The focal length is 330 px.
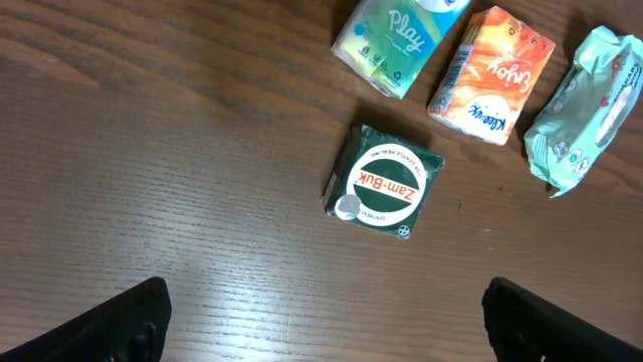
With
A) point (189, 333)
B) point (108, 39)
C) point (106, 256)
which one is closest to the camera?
point (108, 39)

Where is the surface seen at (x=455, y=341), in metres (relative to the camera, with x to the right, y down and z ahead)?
(0.119, 0.143, 0.291)

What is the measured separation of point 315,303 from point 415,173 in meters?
0.123

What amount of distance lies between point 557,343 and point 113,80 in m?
0.223

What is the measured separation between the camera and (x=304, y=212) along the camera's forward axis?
0.752 feet

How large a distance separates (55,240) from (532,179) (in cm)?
34.7

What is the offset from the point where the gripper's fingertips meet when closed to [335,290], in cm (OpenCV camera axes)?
(1.0, 4.9, 15.4)

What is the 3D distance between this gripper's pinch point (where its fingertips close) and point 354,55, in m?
0.137

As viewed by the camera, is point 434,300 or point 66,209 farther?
point 434,300

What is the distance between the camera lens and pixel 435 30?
18.6 cm

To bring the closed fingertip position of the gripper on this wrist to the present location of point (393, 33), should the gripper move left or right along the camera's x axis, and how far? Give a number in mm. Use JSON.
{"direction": "right", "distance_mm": 40}

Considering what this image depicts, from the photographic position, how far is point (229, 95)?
0.655 feet

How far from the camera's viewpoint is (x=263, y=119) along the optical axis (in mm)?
208

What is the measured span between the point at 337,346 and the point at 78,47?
0.873 feet

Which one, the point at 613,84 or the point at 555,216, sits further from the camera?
the point at 555,216

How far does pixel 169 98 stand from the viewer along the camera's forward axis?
0.192 meters

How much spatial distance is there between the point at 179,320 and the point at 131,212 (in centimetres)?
8.3

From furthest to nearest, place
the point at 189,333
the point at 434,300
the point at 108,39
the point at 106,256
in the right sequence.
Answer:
the point at 434,300, the point at 189,333, the point at 106,256, the point at 108,39

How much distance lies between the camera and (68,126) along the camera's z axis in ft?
0.603

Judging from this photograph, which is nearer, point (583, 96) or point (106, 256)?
point (106, 256)

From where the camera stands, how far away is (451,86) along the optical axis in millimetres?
206

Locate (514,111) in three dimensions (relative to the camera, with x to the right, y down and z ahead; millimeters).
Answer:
(124, -46, 210)

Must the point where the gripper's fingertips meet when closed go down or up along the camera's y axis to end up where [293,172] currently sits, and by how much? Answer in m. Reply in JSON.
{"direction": "up", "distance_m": 0.040}

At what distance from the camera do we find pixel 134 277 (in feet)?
0.696

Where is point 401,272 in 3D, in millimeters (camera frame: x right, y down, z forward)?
(62, 72, 260)

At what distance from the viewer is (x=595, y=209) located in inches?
11.56

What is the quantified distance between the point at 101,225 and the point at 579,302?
0.416 metres
